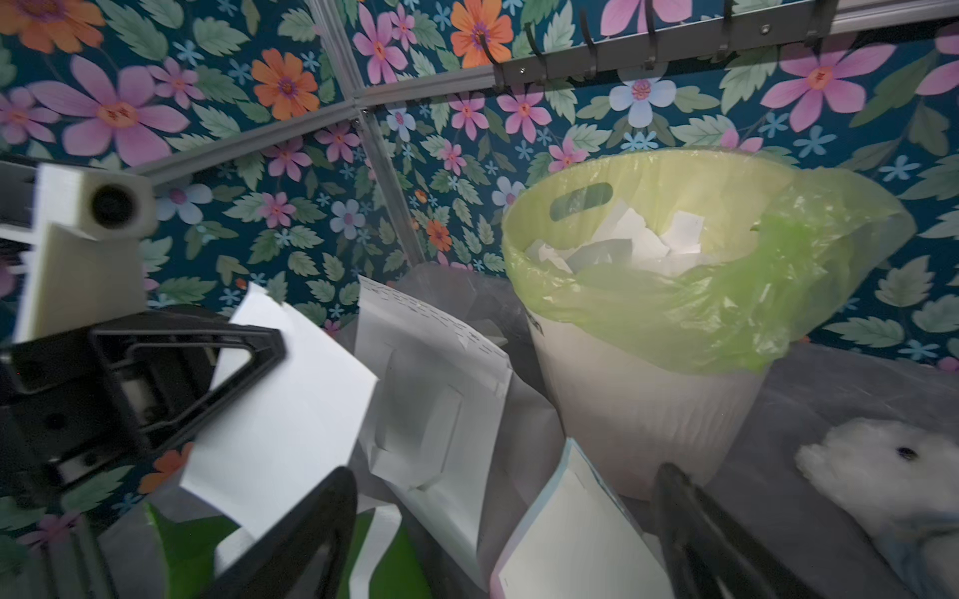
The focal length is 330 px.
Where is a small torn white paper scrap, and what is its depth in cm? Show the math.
Location: (281, 438)
Endpoints: (243, 528), (312, 323)
Span in pixels = √((312 - 243)² + (528 - 323)²) = 216 px
Actual span ≈ 11.6 cm
Depth = focal length × actual span / span in pixels = 330 × 11.6 / 216 = 17.7 cm
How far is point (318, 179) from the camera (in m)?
0.738
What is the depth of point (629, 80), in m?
0.469
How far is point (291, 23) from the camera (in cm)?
63.2
